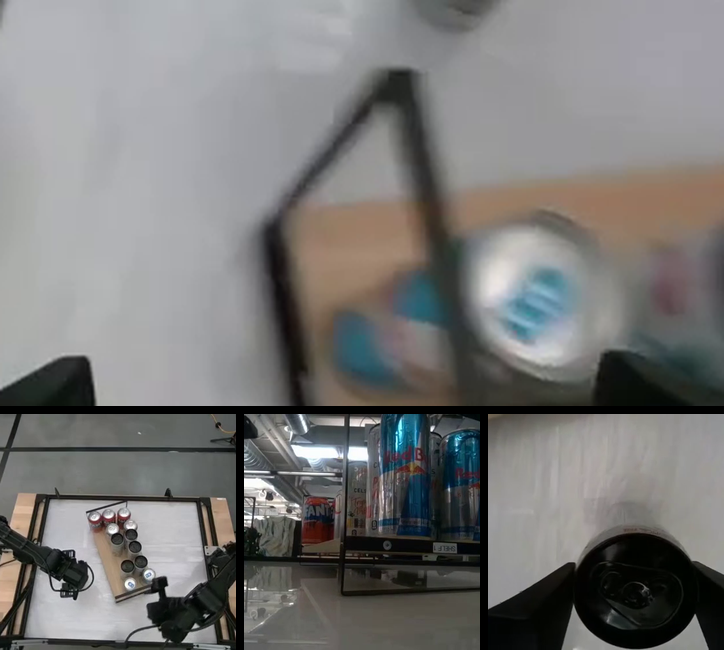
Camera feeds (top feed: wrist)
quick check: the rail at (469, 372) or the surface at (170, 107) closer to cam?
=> rail at (469, 372)
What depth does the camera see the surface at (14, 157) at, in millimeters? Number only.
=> 354
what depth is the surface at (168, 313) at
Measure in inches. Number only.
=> 14.1
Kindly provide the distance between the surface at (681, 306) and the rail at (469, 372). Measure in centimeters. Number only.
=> 7.6
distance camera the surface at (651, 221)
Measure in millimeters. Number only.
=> 424
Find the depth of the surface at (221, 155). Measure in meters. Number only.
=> 0.394
